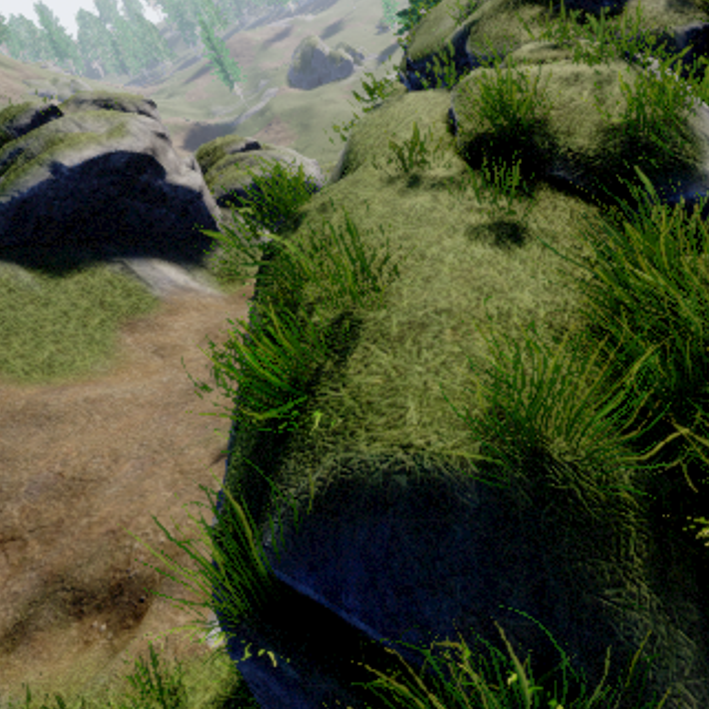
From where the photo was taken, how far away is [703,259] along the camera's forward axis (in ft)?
15.5

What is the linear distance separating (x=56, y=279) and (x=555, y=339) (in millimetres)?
15628

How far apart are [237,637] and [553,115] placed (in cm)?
544

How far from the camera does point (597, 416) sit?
3880mm

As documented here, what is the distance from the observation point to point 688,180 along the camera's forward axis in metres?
5.71

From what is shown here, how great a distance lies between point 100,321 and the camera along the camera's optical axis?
17.2 metres

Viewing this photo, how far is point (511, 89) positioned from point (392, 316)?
3344 mm

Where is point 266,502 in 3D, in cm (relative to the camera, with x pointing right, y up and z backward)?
(-51, -80, -429)

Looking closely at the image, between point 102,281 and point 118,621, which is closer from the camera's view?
point 118,621

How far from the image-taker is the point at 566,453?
12.7 ft

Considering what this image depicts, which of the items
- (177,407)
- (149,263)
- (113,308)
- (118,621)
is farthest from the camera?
(149,263)

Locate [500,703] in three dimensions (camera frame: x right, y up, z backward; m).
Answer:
(0.61, -1.42, -3.32)

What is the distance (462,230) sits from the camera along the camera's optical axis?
228 inches

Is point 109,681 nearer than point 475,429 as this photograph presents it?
No

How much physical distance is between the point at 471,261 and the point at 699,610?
2666 mm

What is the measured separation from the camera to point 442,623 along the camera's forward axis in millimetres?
3694

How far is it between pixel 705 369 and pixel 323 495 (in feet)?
7.52

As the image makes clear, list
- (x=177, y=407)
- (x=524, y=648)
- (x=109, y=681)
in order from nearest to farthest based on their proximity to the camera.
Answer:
(x=524, y=648), (x=109, y=681), (x=177, y=407)

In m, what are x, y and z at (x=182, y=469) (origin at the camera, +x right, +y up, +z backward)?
(-2.67, -1.66, -11.48)

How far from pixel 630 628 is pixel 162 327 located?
50.9ft

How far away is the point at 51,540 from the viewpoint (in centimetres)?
1117

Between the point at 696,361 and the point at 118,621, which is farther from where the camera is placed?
the point at 118,621

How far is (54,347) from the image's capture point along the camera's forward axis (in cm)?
1607
